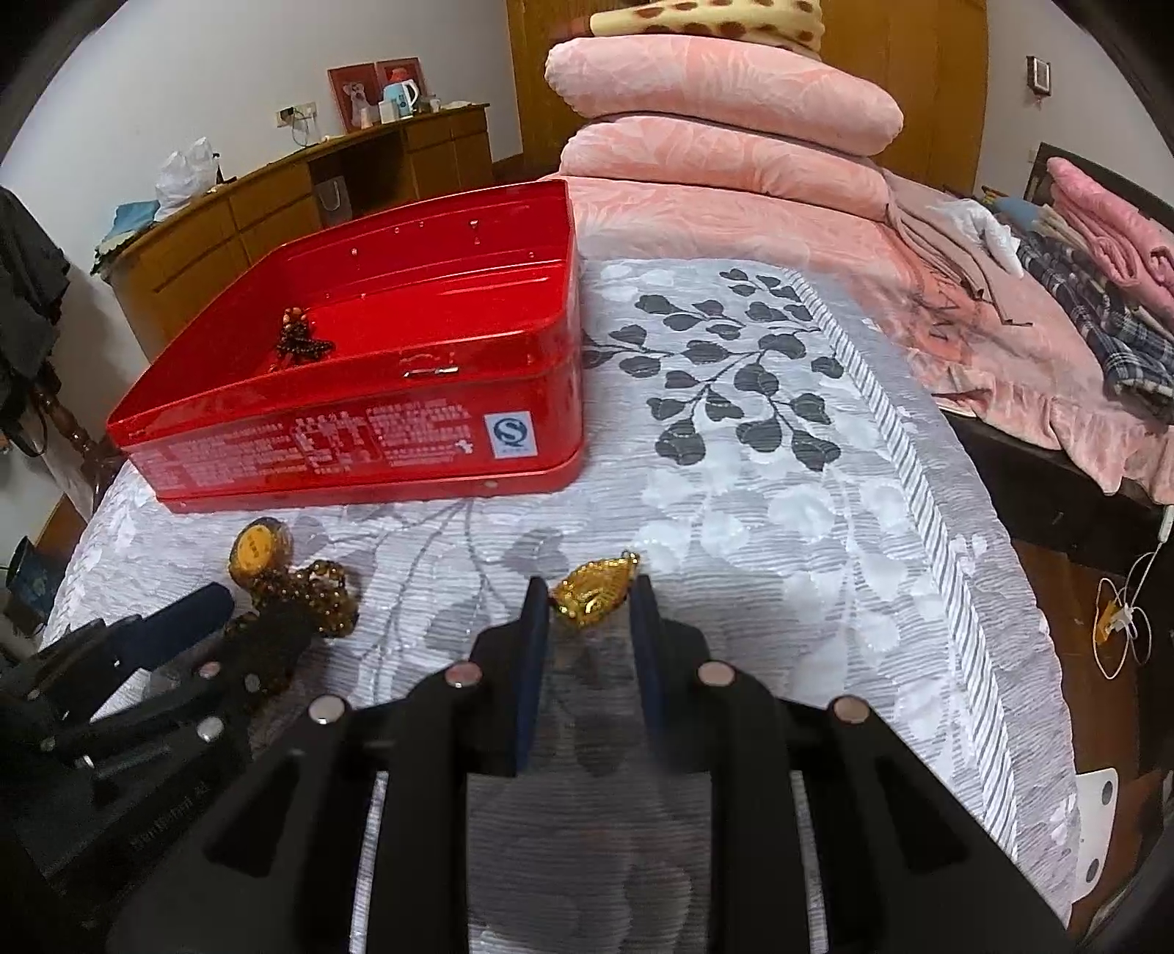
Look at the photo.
Q1. If you covered the half of the photo that doesn't show the part of the tin located at x=331, y=441, which half would stay visible, left or right?
A1. left

Q2. Which side of the frame should the arm head for if it wants to avoid the tin located at x=331, y=441: right or left?
A2. right

